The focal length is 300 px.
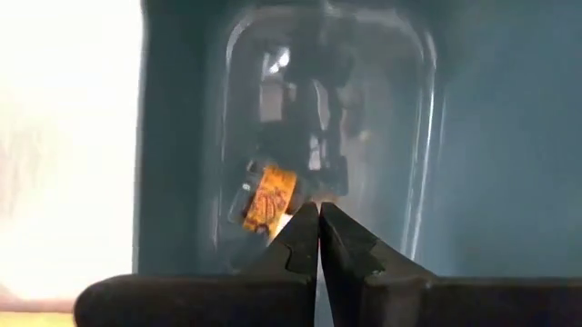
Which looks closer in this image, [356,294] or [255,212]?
[356,294]

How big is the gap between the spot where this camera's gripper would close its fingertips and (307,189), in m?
0.093

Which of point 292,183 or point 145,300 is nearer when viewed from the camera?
point 145,300

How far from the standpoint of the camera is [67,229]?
0.194 m

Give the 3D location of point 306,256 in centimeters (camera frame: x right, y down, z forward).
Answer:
(0.3, 2.0, 6.7)

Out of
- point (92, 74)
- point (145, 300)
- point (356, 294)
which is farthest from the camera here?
point (92, 74)

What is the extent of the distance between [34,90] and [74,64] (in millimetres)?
30

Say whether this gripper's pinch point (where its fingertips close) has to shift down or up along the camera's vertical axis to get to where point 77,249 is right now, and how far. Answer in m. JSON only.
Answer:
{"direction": "down", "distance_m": 0.037}

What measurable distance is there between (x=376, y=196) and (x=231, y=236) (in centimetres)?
10.5

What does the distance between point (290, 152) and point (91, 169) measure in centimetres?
13.1

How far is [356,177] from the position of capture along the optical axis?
205 millimetres

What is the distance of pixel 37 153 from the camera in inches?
7.36

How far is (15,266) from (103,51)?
0.502ft

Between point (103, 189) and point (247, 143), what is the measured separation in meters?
0.100

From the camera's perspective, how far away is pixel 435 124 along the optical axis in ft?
0.673

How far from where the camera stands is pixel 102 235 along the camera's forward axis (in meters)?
0.196

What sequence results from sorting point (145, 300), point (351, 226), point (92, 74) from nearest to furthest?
point (145, 300) → point (351, 226) → point (92, 74)

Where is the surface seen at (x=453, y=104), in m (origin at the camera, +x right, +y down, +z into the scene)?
(0.107, -0.042, 0.196)

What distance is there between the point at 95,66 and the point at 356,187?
0.187 meters

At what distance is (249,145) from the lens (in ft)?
0.648

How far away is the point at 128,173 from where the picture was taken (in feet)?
0.634

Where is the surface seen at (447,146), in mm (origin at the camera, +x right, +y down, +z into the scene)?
(105, -13, 199)

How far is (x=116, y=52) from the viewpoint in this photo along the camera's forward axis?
7.27 inches

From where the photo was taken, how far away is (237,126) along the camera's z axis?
196 millimetres

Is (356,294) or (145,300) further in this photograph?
(356,294)

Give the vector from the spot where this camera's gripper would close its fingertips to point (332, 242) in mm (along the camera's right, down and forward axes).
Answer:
(1, 2, -30)

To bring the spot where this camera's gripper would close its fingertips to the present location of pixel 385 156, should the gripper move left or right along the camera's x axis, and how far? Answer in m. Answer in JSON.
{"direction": "right", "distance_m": 0.054}
